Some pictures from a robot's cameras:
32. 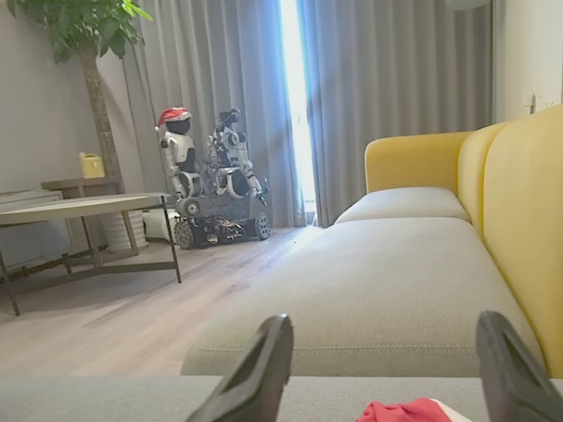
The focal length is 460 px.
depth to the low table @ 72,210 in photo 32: 2.2 m
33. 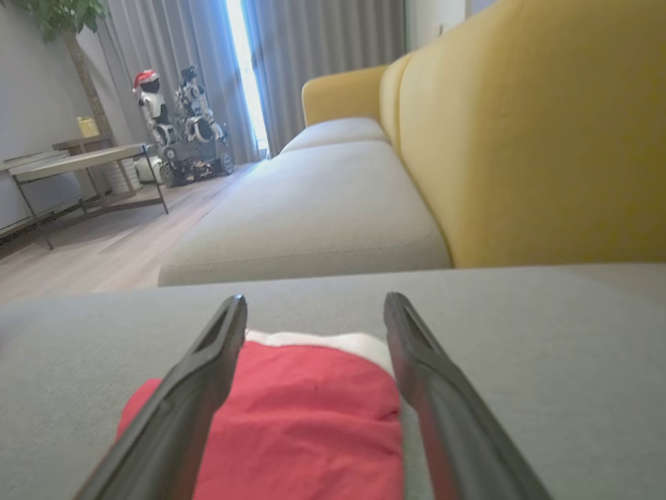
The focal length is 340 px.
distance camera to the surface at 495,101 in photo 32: 3.3 m
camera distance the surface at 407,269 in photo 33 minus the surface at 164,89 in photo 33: -3.0 m
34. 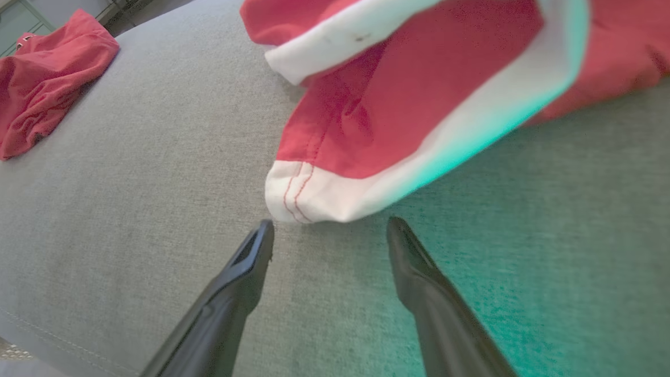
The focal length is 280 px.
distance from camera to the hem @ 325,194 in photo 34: 0.1 m
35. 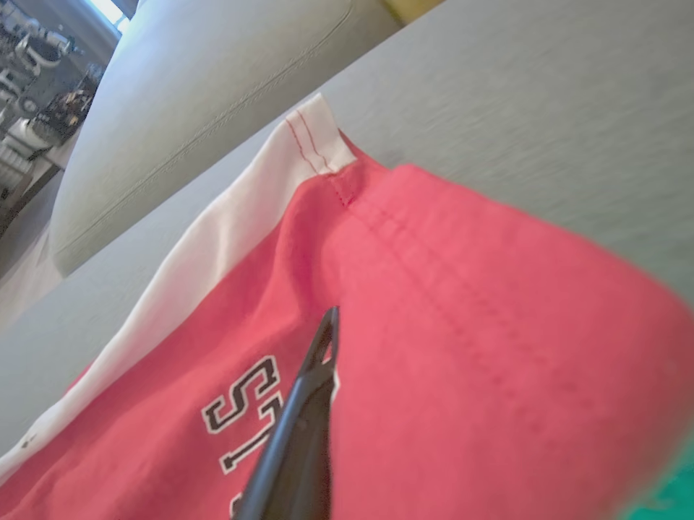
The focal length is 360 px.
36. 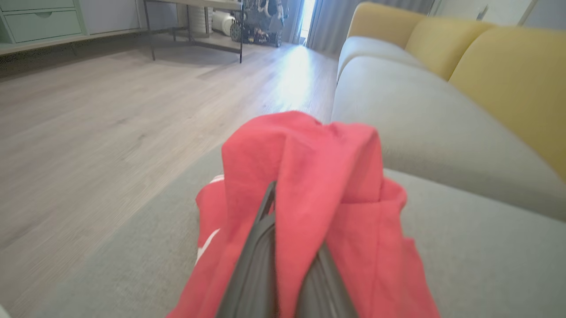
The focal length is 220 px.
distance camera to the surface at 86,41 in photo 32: 3.6 m
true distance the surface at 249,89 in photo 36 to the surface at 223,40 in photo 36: 1.7 m
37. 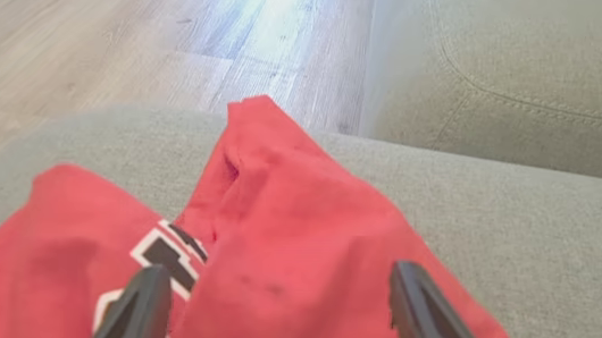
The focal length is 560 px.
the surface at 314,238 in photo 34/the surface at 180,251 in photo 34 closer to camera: the surface at 314,238 in photo 34
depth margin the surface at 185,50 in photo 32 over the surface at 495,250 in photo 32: 3.1 m
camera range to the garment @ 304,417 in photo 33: 0.2 m
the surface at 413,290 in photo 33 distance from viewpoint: 0.4 m
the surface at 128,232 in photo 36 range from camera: 0.2 m
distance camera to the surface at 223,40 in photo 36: 2.7 m
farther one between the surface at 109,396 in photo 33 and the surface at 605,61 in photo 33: the surface at 605,61 in photo 33
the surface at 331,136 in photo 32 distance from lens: 3.9 m
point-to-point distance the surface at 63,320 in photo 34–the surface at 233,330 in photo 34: 0.2 m
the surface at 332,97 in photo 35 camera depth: 0.2 m
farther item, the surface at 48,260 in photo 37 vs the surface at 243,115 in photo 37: the surface at 243,115 in photo 37
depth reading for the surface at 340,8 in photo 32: 3.8 m
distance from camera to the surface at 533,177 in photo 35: 0.1 m
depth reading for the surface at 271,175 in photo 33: 1.1 m
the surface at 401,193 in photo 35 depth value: 0.1 m
